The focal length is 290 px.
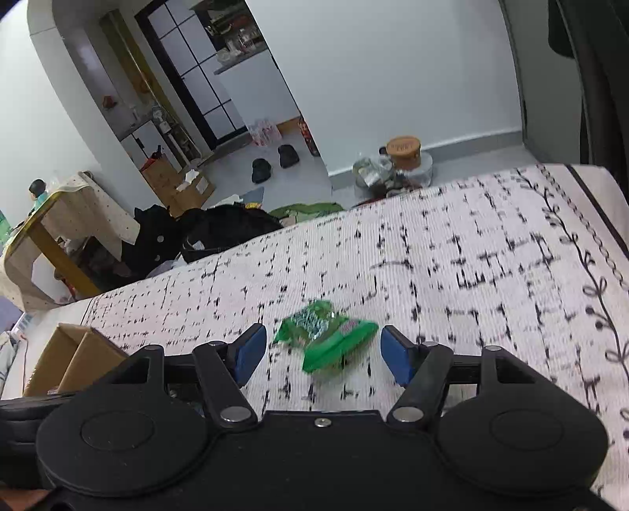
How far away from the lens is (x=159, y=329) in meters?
0.32

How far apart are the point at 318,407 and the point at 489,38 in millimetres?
1261

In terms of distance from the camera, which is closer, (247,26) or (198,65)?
(247,26)

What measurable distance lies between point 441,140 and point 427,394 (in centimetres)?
125.4

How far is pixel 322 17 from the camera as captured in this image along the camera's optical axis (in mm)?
785

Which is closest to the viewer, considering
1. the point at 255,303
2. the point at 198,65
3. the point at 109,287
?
the point at 255,303

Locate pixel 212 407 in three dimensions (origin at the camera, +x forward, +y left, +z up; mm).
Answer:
(58, 25, -34)

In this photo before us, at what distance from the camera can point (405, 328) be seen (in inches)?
6.53

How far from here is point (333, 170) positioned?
1.26 metres

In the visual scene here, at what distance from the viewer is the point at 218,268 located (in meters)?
0.33

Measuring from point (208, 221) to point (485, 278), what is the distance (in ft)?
3.44

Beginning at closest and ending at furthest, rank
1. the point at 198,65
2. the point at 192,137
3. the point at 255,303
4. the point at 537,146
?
the point at 255,303 → the point at 537,146 → the point at 198,65 → the point at 192,137

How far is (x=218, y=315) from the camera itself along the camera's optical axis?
28.1 centimetres

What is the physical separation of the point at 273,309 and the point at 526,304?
7.77 inches

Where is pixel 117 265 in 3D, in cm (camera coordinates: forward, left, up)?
(133.3, 113.2, -2.9)

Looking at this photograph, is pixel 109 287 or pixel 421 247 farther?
pixel 109 287

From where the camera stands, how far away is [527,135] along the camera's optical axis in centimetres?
95.5

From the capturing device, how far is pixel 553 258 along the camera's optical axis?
0.503 ft

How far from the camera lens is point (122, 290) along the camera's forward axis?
16.95 inches

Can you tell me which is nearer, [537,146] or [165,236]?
[537,146]

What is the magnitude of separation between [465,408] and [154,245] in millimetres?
1539

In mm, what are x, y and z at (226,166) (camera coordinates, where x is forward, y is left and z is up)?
(2279, 809, 776)

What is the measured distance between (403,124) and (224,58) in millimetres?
1879
